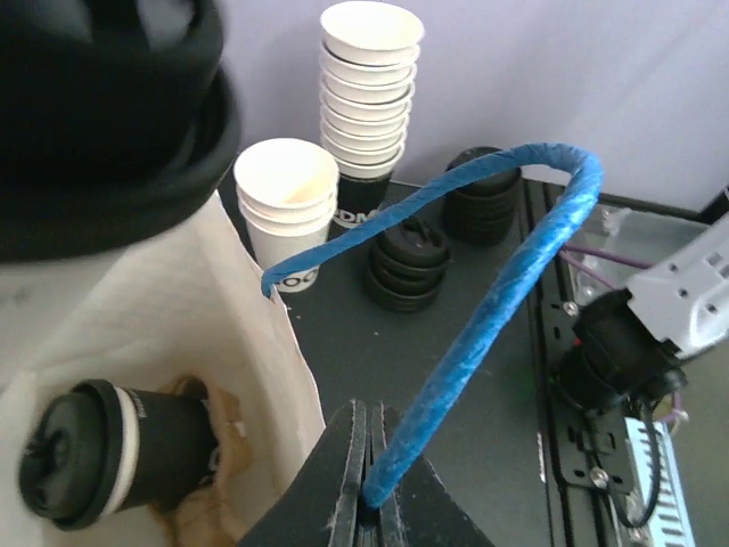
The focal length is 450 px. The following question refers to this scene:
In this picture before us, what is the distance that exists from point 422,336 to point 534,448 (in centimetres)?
15.1

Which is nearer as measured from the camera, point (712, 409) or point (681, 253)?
point (681, 253)

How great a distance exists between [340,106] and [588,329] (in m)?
0.294

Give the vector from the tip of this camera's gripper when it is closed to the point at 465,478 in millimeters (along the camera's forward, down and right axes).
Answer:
(299, 146, 88)

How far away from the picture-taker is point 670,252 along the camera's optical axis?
596 mm

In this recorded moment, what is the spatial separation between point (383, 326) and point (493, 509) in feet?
0.648

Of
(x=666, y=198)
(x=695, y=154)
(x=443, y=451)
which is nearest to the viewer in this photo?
(x=443, y=451)

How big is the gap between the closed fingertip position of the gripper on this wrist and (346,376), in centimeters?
34.7

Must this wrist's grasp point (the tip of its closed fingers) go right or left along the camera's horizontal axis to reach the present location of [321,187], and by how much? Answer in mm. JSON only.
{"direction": "left", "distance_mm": 41}

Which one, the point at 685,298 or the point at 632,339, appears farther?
the point at 632,339

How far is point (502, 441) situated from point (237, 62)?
1.734ft

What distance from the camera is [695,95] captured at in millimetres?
525

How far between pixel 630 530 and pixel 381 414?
0.418 meters

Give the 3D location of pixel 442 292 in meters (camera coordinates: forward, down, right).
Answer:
(0.511, 0.018, 0.087)

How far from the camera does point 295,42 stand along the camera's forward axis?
52.6 cm

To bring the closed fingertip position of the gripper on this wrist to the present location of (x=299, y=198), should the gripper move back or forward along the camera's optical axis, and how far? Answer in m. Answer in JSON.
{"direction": "forward", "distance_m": 0.327}

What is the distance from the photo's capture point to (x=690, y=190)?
630 mm

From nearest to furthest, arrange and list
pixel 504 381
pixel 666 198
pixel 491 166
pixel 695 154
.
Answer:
1. pixel 491 166
2. pixel 504 381
3. pixel 695 154
4. pixel 666 198

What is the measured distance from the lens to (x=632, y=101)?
1.770ft

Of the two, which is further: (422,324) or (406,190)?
(406,190)

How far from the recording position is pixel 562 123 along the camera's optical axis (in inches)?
22.51

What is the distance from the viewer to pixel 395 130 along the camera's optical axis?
1.467ft

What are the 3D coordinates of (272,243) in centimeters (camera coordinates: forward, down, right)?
(40.1, -3.0, -8.4)

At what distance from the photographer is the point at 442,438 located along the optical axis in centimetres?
41.4

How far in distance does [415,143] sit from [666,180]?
1.176 feet

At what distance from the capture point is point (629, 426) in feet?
1.421

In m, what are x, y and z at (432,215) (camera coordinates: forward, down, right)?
(0.573, -0.078, 0.085)
